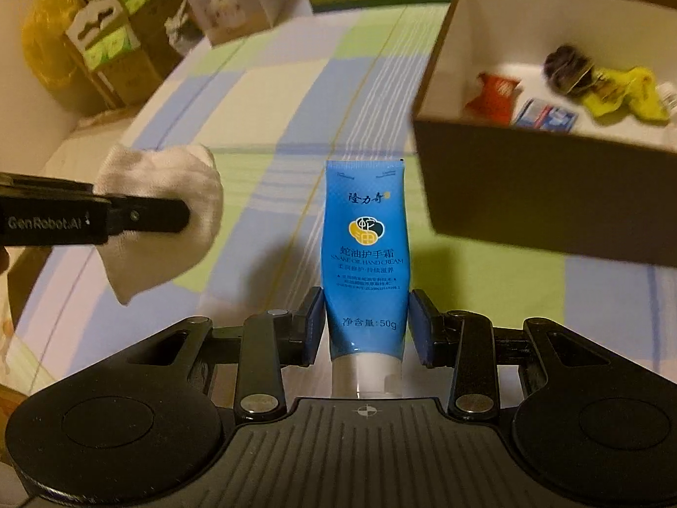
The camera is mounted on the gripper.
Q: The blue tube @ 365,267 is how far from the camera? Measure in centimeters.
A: Looks like 14.9 centimeters.
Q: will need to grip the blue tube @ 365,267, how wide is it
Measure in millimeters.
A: The blue tube @ 365,267: about 37 millimeters.
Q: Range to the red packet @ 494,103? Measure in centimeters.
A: Maybe 33.3 centimeters.
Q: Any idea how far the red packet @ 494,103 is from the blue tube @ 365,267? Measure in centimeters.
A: Somewhere around 25.6 centimeters.
